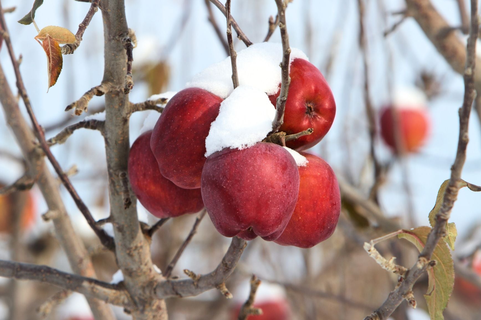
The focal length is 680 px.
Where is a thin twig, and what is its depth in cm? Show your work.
Pixel: (184, 244)
Opposite edges: (165, 276), (205, 209)
Apparent size = sqrt((205 - 165)**2 + (276 - 209)**2) = 78 px
Real size ~ 7.3 cm
Distance from the camera = focal length * real size / apparent size = 680 * 7.3 / 78 = 63.6 cm
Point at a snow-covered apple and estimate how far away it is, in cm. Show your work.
Pixel: (184, 136)
Opposite edges: (173, 182), (196, 87)
Apparent size = sqrt((196 - 173)**2 + (182 - 87)**2) = 98 px
Real size ~ 7.1 cm
Distance from the camera = focal length * real size / apparent size = 680 * 7.1 / 98 = 49.3 cm
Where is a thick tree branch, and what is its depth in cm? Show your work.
Pixel: (205, 279)
Opposite edges: (160, 298), (246, 244)
Apparent size = sqrt((246 - 160)**2 + (298 - 244)**2) = 102 px
Real size ~ 7.9 cm
Distance from the camera = focal length * real size / apparent size = 680 * 7.9 / 102 = 52.7 cm
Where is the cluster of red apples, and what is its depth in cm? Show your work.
Pixel: (242, 172)
Opposite edges: (128, 163), (333, 172)
Apparent size = sqrt((333 - 128)**2 + (172 - 163)**2) = 205 px
Real size ~ 15.1 cm
Distance from the camera = focal length * real size / apparent size = 680 * 15.1 / 205 = 50.1 cm
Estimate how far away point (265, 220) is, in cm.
46.1
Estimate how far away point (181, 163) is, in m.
0.494
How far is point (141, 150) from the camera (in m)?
0.543
